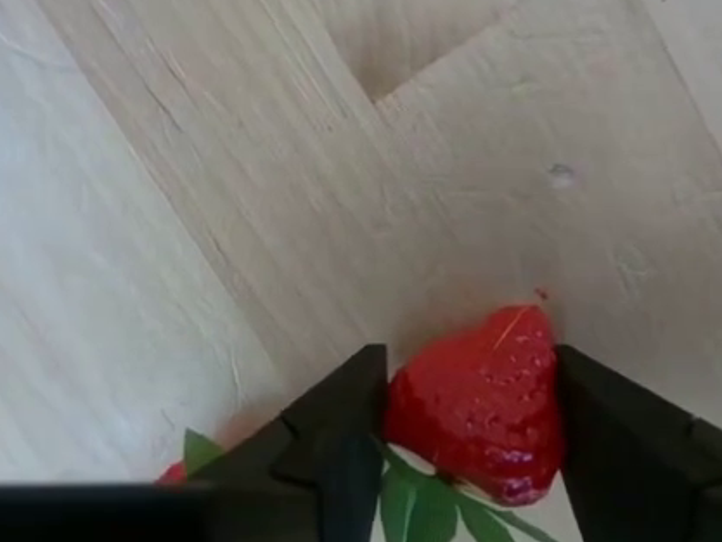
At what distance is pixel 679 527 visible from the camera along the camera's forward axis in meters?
0.058

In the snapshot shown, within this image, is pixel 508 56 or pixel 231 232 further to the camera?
pixel 231 232

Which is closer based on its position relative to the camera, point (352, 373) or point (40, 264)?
point (352, 373)

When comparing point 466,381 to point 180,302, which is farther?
point 180,302

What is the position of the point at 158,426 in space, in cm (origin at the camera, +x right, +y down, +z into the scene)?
(-4.6, 3.6, 13.3)

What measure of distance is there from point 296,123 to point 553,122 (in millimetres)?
47

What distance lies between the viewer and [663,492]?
6.1 cm

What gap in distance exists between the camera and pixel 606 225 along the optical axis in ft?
0.319

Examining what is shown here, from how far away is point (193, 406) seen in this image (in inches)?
5.08

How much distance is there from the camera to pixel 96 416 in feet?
0.449

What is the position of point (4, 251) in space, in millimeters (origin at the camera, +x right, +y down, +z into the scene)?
(-78, -4, 132)

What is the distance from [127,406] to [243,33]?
0.086 m

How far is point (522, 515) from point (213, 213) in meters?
0.089

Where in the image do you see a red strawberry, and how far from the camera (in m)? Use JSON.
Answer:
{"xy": [478, 399], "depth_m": 0.088}

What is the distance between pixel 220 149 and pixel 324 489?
0.074 meters

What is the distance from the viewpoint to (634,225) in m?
0.096

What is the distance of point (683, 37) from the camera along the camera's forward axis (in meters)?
0.087

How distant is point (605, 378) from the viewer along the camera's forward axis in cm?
8.6
